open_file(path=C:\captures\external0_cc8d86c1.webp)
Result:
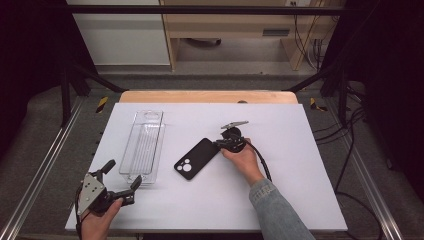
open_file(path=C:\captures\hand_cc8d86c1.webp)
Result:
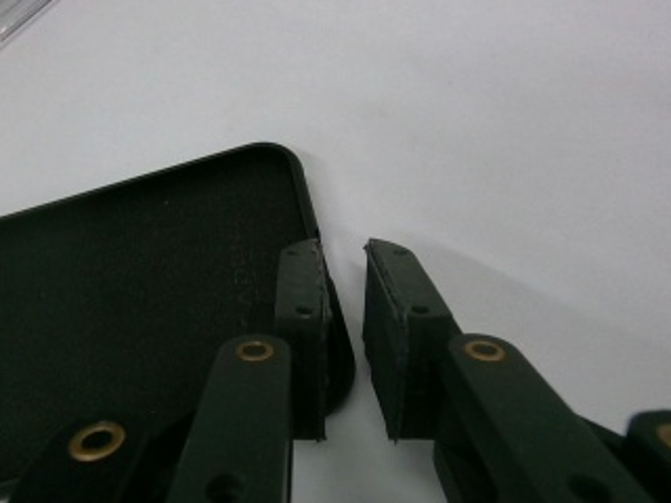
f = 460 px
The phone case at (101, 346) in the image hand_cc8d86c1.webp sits 10 centimeters from the camera.
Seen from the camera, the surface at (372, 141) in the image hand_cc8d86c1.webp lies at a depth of 14 centimeters.
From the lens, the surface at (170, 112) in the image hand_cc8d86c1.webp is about 16 centimeters away.
